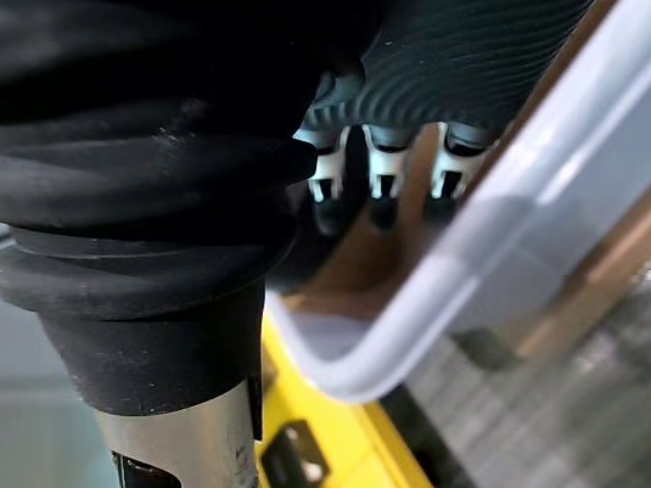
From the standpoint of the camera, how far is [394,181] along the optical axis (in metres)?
0.163

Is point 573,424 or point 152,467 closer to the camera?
point 152,467

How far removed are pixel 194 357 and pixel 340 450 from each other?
0.554 metres

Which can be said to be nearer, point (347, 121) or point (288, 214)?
point (288, 214)

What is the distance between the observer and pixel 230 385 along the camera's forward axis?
0.076 m

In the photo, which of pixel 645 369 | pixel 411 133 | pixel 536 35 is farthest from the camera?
pixel 645 369

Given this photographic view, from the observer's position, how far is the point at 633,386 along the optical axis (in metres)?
0.478

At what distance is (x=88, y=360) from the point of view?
2.62 inches

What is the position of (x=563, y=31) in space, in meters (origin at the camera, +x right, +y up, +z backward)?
(0.052, 0.046, -0.082)

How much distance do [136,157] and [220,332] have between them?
0.035 metres

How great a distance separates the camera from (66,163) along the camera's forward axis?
0.050 metres

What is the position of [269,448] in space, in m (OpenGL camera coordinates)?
(-0.096, -0.353, -0.614)

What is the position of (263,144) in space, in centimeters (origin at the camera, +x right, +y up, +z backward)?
(-1.0, 1.6, -5.9)

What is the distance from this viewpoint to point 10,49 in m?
0.041

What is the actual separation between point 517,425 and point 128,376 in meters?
0.658

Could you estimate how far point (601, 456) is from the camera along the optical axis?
485 mm

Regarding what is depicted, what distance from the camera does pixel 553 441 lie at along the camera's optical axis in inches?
20.77

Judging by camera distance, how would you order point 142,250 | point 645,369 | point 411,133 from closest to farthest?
point 142,250
point 411,133
point 645,369

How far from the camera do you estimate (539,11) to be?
77mm

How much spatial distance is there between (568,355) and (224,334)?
2.049ft

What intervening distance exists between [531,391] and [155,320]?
25.49 inches

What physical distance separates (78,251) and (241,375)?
3.9cm

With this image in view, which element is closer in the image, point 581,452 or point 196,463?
point 196,463
